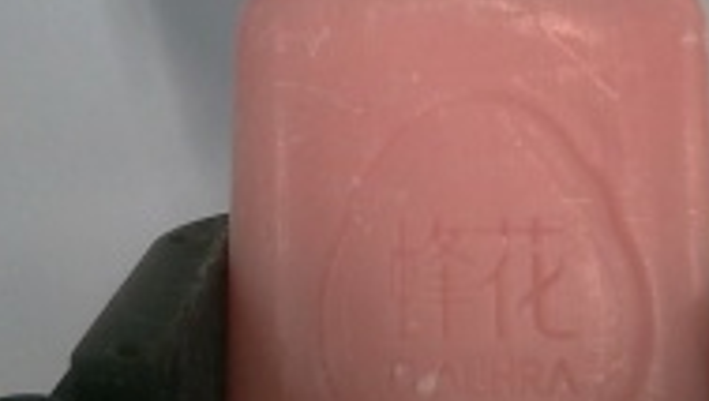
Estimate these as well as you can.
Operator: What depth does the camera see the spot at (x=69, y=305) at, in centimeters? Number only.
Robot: 16.9
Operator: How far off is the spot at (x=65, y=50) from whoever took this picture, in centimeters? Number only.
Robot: 18.3
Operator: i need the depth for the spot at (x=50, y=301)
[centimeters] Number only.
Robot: 16.9
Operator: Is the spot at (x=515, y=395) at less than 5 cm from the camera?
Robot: no
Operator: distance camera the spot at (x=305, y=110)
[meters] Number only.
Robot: 0.078
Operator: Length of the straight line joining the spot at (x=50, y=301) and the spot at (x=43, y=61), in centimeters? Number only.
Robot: 5.3
